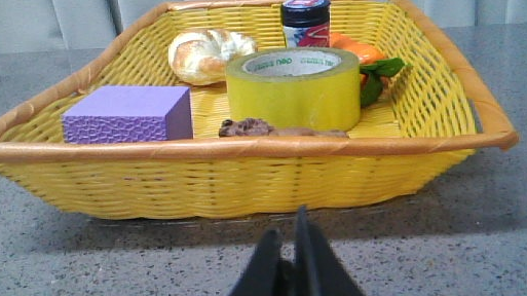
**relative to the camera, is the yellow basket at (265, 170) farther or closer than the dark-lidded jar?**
closer

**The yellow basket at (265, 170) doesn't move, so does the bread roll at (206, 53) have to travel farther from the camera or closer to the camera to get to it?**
closer

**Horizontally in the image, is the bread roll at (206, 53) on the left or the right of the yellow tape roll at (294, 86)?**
left

